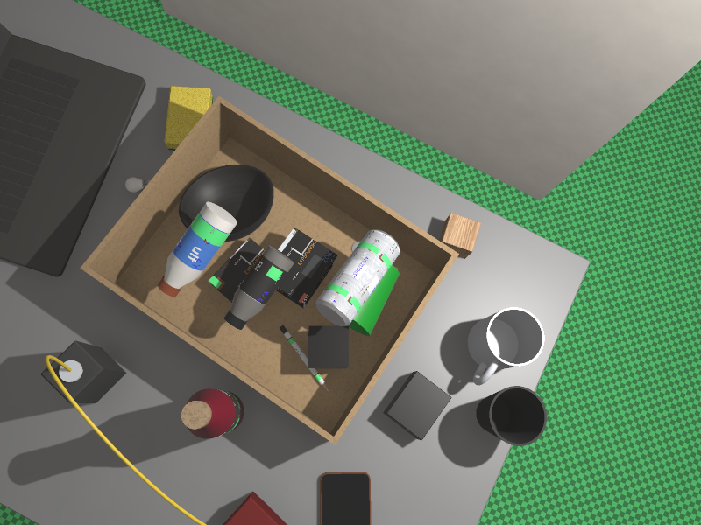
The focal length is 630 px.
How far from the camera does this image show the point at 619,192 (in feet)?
5.630

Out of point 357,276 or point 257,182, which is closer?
point 357,276

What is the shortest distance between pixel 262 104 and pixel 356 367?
0.444 m

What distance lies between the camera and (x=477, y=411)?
91.7 cm

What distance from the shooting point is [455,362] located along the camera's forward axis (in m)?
0.947

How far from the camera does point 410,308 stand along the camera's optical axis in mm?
958

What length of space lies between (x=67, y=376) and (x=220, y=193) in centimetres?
34.3

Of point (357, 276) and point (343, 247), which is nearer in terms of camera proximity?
point (357, 276)

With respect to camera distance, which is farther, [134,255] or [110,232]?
[134,255]

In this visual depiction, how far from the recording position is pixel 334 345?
0.882 metres

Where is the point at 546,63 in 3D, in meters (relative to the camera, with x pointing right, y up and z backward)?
(0.366, 0.372, -1.184)

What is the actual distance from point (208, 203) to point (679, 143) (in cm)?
145.7

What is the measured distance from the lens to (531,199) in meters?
1.694

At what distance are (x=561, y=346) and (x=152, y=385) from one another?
108.1 centimetres

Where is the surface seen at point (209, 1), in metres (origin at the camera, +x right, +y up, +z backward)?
(-0.348, 0.648, -1.571)

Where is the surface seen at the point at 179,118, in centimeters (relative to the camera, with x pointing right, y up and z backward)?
(-26.2, 22.1, -97.1)

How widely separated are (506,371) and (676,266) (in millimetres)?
976

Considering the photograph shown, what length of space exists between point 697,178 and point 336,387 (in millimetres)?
1335

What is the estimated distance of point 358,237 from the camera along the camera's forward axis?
977 mm

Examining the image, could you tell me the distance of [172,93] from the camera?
3.212 feet

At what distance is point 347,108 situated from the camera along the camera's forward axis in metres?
1.717
